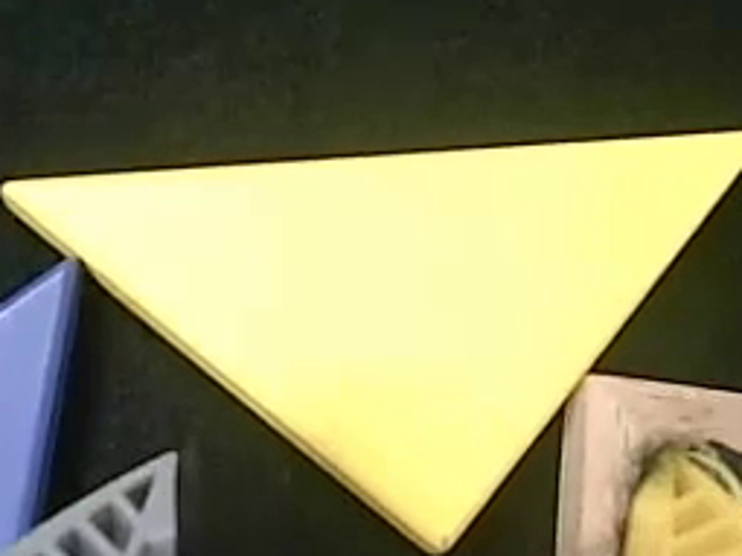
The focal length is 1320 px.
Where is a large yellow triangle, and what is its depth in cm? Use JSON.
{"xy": [405, 310], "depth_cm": 15.7}
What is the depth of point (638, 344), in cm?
16.3
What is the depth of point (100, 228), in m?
0.158
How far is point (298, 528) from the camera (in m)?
0.155
